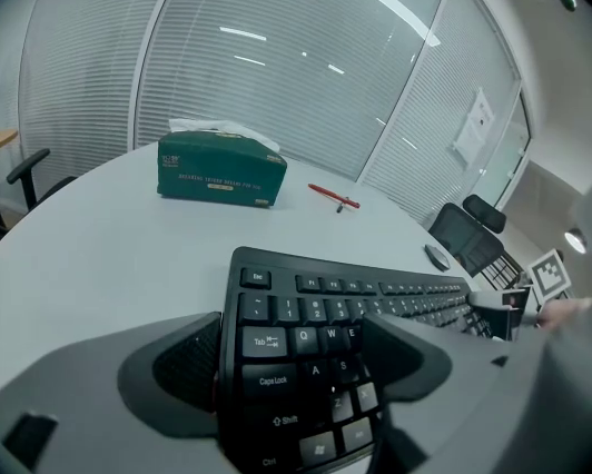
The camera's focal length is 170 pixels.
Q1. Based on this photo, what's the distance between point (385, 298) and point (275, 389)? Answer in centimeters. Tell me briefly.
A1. The Euclidean distance from point (385, 298) to point (275, 389) measures 10.4 cm.

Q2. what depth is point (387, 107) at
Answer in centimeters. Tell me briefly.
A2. From the viewpoint of this photo, point (387, 107) is 59.1 cm away.

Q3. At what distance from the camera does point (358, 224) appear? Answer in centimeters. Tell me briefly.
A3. The camera sees point (358, 224) at a depth of 34.3 cm.

